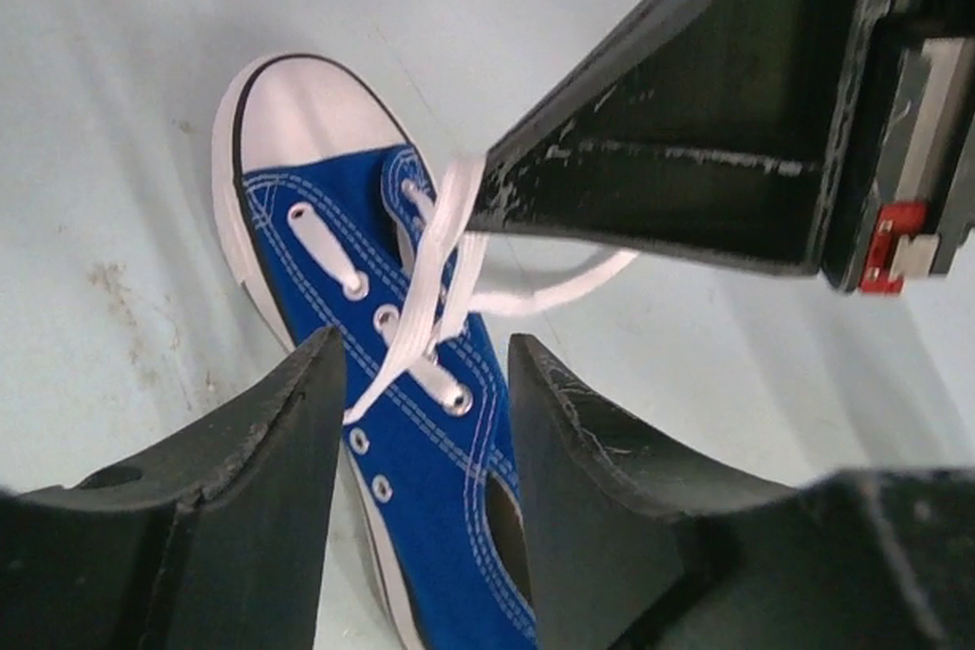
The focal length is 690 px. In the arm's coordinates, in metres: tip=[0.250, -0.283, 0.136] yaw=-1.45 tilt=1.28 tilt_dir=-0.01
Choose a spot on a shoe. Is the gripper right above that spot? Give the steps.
Shoe: pixel (324, 188)
Going straight down, the gripper lands at: (286, 430)
Error right in the picture ≈ -0.004 m
Error up in the picture ≈ 0.079 m
Picture right, in the arm's axes = (cos(yaw), sin(yaw)) = (cos(-1.45), sin(-1.45)) = (0.121, -0.993)
Picture up, in the arm's axes = (-sin(yaw), cos(yaw)) = (0.993, 0.121)
Move = error right · picture right + error up · picture up = -0.004 · (0.121, -0.993) + 0.079 · (0.993, 0.121) = (0.078, 0.014) m
Target = tip + move = (0.250, -0.283) + (0.078, 0.014) = (0.328, -0.269) m
Distance to move = √(0.078² + 0.014²) = 0.079 m
Lined up (within 0.02 m)? 0.079 ≥ 0.02, so no
